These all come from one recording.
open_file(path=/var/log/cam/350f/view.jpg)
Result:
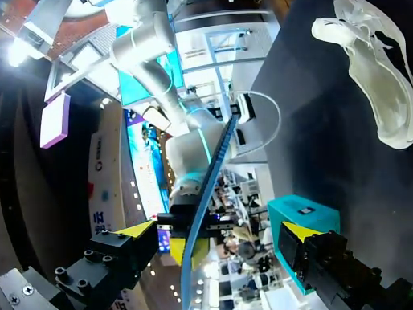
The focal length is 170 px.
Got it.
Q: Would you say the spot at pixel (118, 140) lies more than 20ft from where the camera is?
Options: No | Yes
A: No
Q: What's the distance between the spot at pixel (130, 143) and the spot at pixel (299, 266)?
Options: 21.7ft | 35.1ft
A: 21.7ft
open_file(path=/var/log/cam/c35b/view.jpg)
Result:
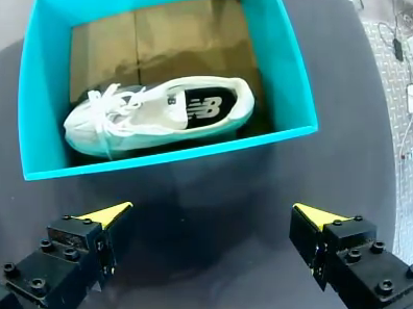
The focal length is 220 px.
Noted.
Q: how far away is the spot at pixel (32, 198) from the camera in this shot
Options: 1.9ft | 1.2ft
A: 1.2ft
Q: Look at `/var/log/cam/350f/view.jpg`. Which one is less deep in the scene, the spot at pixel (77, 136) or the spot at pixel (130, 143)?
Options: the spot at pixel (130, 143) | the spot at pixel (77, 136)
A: the spot at pixel (77, 136)
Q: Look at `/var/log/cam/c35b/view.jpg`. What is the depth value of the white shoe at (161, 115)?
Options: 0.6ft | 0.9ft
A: 0.9ft
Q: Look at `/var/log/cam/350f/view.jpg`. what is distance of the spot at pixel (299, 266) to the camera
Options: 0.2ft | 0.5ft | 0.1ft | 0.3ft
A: 0.2ft
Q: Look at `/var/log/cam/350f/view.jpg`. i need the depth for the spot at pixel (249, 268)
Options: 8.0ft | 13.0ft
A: 13.0ft
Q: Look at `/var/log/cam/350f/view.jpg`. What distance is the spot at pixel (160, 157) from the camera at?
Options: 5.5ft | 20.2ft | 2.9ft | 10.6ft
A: 20.2ft
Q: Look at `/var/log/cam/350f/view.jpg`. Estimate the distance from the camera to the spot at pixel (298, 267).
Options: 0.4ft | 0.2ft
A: 0.2ft
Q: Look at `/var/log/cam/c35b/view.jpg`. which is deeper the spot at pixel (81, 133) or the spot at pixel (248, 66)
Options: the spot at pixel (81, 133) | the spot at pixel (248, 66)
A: the spot at pixel (248, 66)
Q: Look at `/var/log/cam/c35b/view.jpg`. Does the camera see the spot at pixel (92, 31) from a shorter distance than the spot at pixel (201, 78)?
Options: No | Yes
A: No
